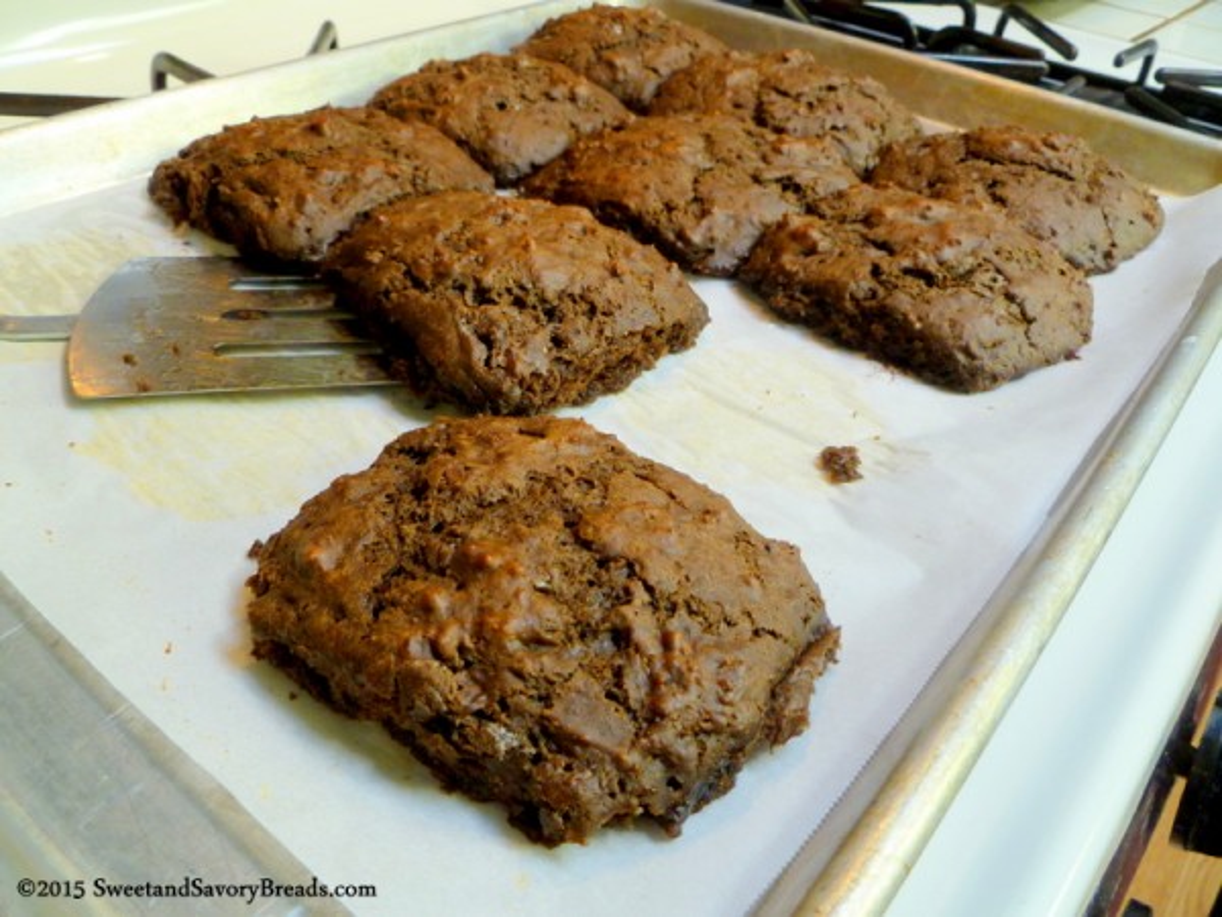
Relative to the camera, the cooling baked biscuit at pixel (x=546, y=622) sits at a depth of 27.7 cm.
